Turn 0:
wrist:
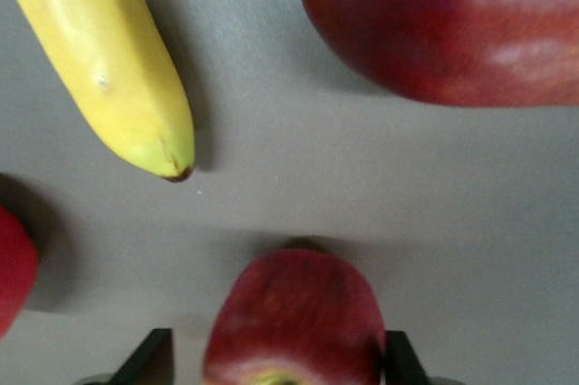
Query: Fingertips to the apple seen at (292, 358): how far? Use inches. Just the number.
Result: 1.4
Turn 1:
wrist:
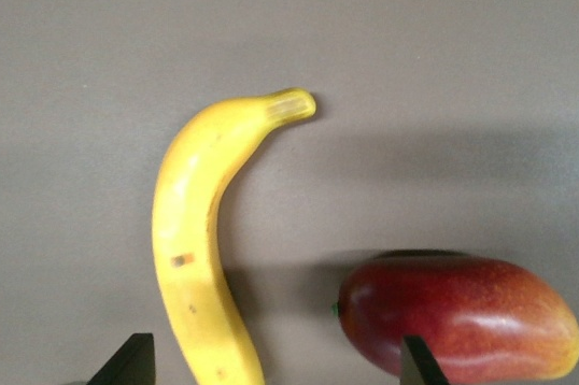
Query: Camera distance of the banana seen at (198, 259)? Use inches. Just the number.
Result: 8.8
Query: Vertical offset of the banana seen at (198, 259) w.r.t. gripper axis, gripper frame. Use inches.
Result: 1.0 up
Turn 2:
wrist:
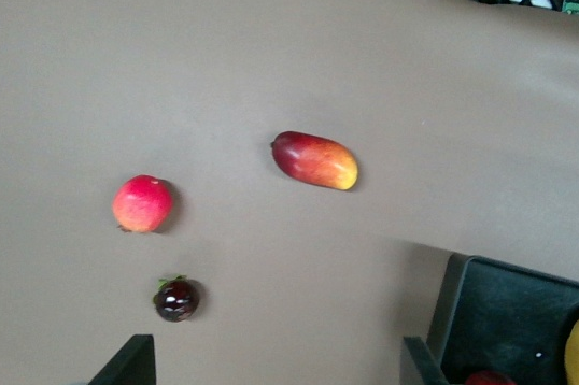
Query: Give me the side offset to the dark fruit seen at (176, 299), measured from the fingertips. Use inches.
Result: 6.6 to the left
